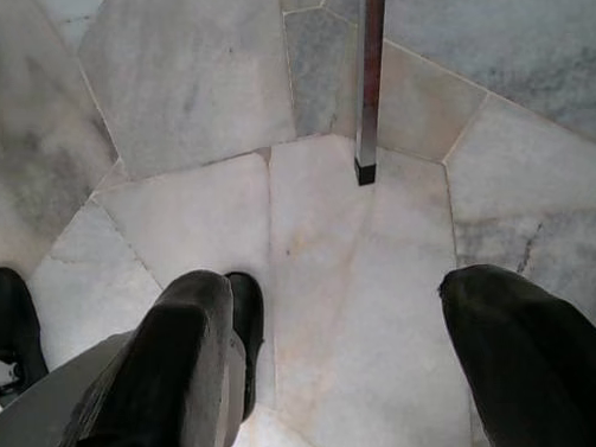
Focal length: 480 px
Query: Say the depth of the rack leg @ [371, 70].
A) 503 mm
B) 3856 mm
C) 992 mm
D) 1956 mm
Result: A)
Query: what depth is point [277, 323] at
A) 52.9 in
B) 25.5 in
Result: B)
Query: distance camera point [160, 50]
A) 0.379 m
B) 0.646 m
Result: B)
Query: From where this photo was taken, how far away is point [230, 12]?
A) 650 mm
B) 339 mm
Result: A)
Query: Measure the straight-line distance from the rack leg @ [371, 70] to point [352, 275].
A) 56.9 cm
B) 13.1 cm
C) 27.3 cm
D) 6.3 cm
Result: C)
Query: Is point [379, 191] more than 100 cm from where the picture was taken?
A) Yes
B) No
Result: B)
